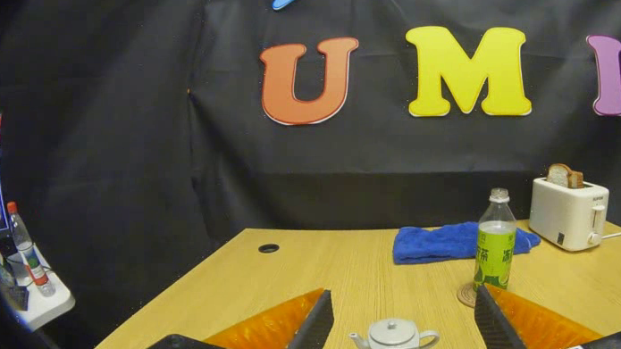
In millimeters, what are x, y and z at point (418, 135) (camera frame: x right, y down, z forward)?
(276, -118, 695)

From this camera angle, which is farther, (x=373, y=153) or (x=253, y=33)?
(x=253, y=33)

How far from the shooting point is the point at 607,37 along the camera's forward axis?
38.8cm

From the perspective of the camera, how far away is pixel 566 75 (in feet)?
1.637

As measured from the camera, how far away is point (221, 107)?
0.885 metres

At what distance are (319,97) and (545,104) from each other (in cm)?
63.7

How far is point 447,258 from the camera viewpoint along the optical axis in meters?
0.517

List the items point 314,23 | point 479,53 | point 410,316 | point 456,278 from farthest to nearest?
point 314,23 → point 479,53 → point 456,278 → point 410,316

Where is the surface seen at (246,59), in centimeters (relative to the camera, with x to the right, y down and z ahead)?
(-23.8, -42.1, 86.8)

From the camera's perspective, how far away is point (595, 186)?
1.288ft

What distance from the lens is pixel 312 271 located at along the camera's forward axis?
559 mm

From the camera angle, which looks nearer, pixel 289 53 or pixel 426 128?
pixel 426 128

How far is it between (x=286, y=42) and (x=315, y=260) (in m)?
0.731

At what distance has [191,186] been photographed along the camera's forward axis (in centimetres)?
91.8

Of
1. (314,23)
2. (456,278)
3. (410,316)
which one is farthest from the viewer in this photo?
(314,23)

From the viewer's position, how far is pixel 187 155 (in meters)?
0.906

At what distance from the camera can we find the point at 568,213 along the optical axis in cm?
40.0

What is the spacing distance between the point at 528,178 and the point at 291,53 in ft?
2.669

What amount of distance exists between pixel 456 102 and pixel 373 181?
328 millimetres

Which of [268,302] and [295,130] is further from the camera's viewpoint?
[295,130]

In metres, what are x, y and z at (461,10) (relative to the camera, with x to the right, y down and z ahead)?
(0.388, -0.551, 0.611)

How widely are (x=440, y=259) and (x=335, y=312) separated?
264 millimetres

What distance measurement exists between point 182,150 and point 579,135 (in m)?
1.205
